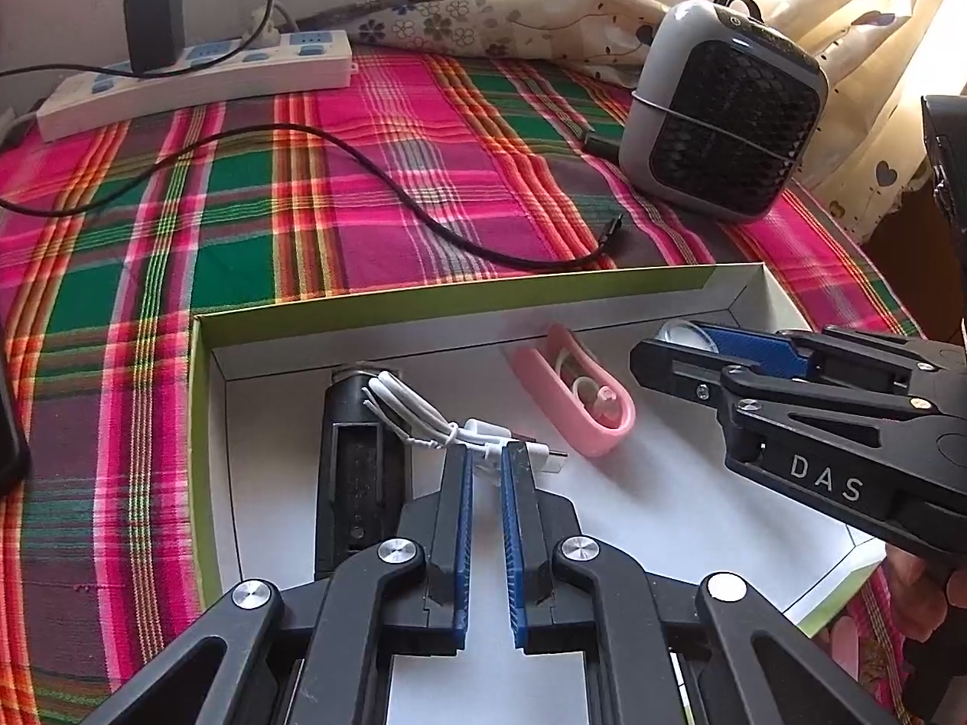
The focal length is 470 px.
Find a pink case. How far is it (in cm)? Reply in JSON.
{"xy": [532, 364], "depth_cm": 16.2}
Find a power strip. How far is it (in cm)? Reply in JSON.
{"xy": [307, 60], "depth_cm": 27.1}
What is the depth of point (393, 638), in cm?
6.3
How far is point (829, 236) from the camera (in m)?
0.34
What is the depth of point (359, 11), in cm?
34.3
